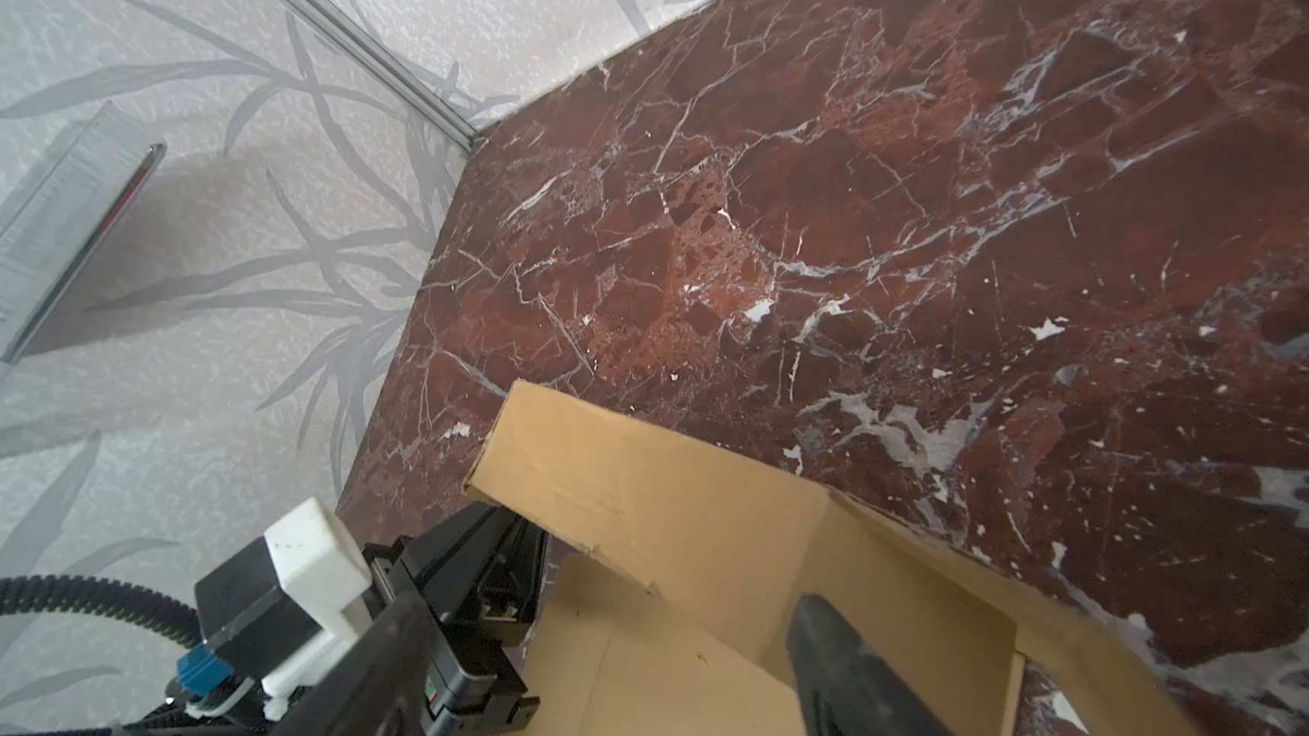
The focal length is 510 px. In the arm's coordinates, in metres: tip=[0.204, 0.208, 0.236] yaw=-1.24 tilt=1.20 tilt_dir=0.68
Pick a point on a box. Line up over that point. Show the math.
Box: pixel (708, 537)
Spot straight below the gripper: (741, 639)
Error right in the picture ~ -0.006 m
Error up in the picture ~ 0.024 m
Picture right, in the arm's axes = (cos(yaw), sin(yaw)) = (cos(-1.24), sin(-1.24)) = (0.325, -0.946)
Picture up, in the arm's axes = (-sin(yaw), cos(yaw)) = (0.946, 0.325)
Move = error right * picture right + error up * picture up = -0.006 * (0.325, -0.946) + 0.024 * (0.946, 0.325) = (0.021, 0.013) m
Target = tip + move = (0.204, 0.208) + (0.021, 0.013) = (0.225, 0.221) m
Distance to move = sqrt(0.021**2 + 0.013**2) = 0.025 m
Lined up before moving (within 0.02 m)? 0.025 >= 0.02, so no
